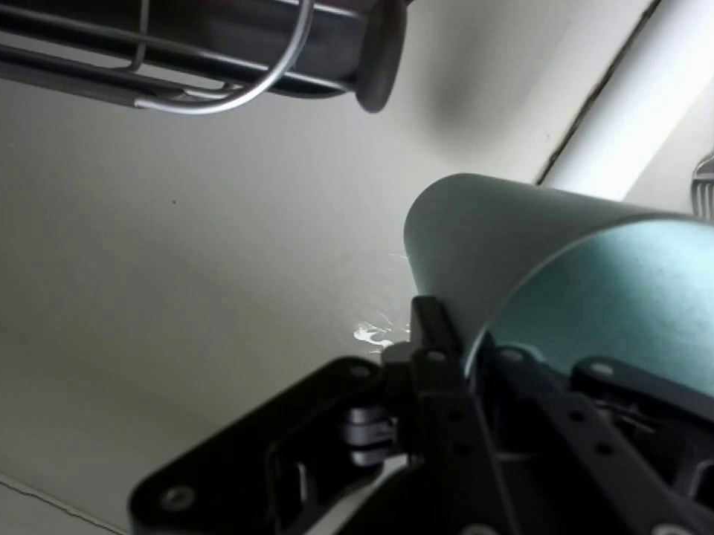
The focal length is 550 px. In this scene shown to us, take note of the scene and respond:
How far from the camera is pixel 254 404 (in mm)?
374

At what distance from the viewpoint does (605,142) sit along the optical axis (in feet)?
0.968

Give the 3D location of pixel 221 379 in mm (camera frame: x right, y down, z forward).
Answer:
(-92, 76, 369)

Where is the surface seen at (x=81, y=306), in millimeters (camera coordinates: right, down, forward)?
(-182, 26, 357)

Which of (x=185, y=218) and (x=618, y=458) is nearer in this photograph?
(x=618, y=458)

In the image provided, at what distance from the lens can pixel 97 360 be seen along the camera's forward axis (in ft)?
1.215

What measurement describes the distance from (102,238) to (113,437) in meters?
0.127

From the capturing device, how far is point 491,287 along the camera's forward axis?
0.137 m

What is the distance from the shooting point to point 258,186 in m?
0.322

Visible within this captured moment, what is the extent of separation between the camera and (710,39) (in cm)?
27.6

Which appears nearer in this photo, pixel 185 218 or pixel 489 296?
pixel 489 296

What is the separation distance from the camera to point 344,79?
25.5cm

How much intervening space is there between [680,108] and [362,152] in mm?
168

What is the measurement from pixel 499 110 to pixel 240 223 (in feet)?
0.533

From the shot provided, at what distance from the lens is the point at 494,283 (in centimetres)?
13.7

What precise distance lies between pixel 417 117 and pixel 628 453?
24.4 cm

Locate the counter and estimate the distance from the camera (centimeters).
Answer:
[222, 193], 32.5 centimeters

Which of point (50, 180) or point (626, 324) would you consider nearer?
point (626, 324)
